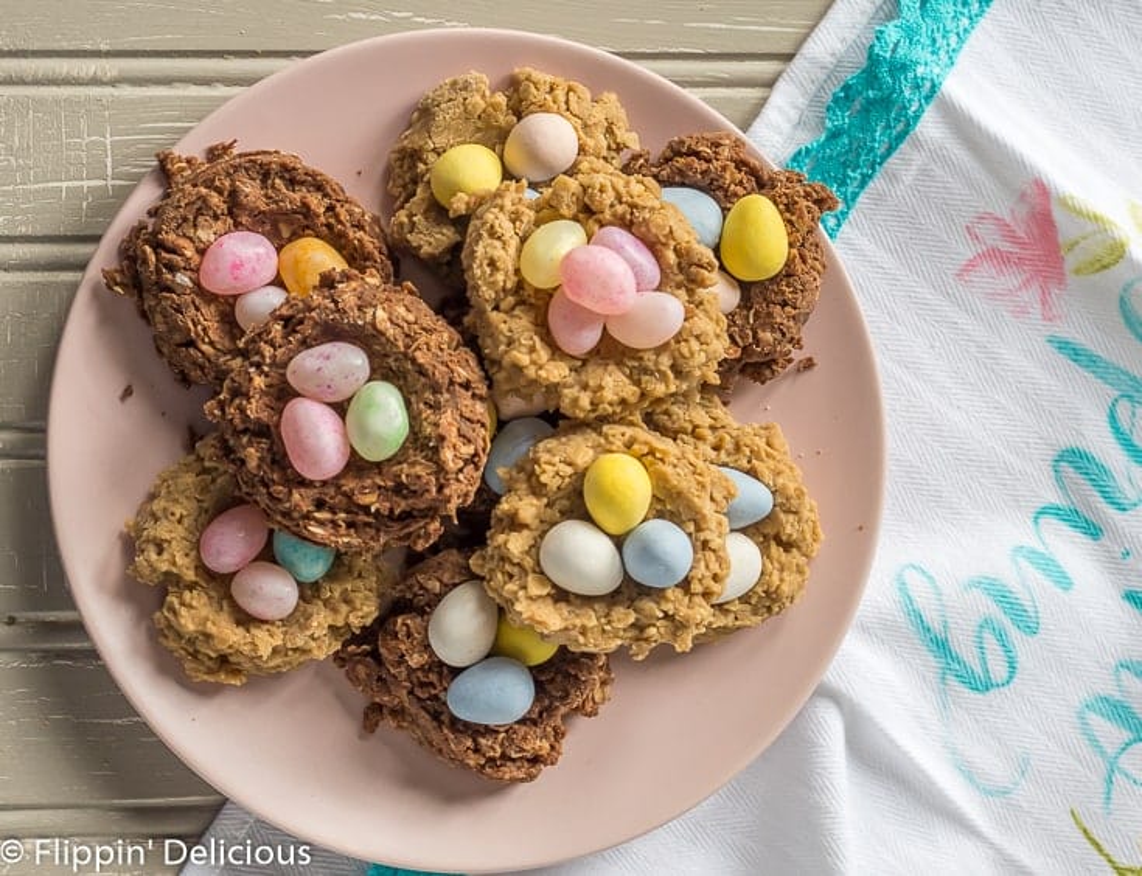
Question: Find the depth of the blue candy egg located at (491, 691).
Answer: 46.1cm

Question: So how far away from us is the pink jelly bean located at (328, 371) in this picture?
Answer: 43.0cm

Question: please estimate depth for the candy egg located at (754, 239)
Answer: 47.0cm

Question: Under 95cm from the camera, the birds nest cookie located at (235, 252)?
Answer: yes

Question: how far is the blue candy egg located at (491, 691) from the pastel candy egg located at (463, 625) in real life
Answer: 1.9cm

